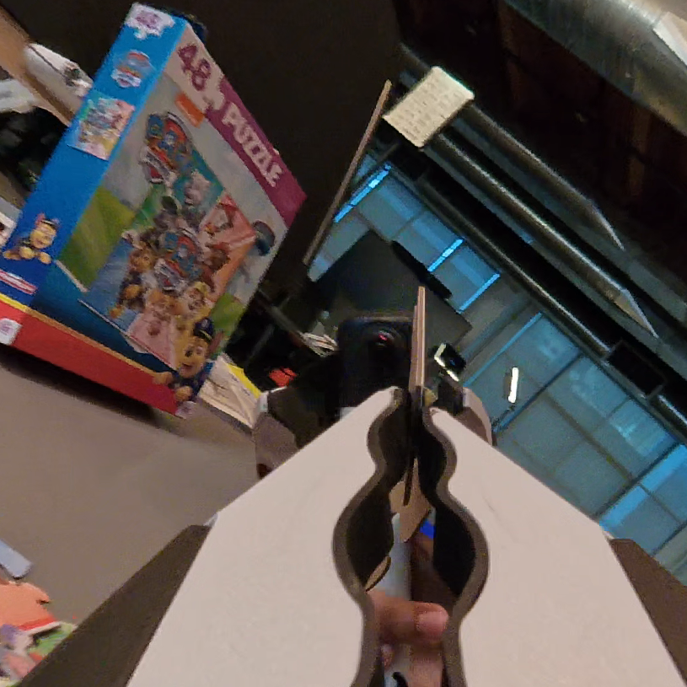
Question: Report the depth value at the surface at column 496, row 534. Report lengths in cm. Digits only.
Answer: 9.0

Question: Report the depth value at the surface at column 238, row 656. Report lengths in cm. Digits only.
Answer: 7.3

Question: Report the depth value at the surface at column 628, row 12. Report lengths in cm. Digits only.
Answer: 304.9

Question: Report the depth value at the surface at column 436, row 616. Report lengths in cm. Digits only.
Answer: 25.6

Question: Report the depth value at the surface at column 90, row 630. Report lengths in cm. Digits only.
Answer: 7.9

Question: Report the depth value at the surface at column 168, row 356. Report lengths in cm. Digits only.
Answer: 52.0

